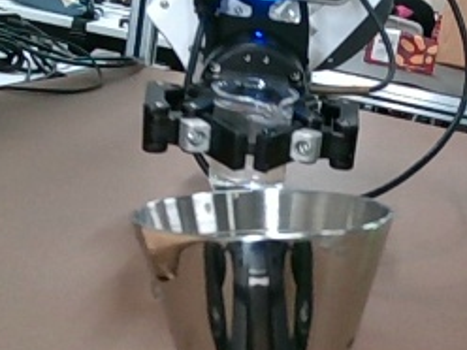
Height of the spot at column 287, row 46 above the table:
13.8 centimetres
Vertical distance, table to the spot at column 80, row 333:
0.0 centimetres
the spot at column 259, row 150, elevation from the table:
8.3 centimetres
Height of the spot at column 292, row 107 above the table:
10.6 centimetres
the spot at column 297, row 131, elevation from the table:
9.4 centimetres
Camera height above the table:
17.1 centimetres
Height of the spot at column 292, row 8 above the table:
16.1 centimetres
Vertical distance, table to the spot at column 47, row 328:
0.0 centimetres
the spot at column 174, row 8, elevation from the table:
14.6 centimetres
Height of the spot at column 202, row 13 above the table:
14.8 centimetres
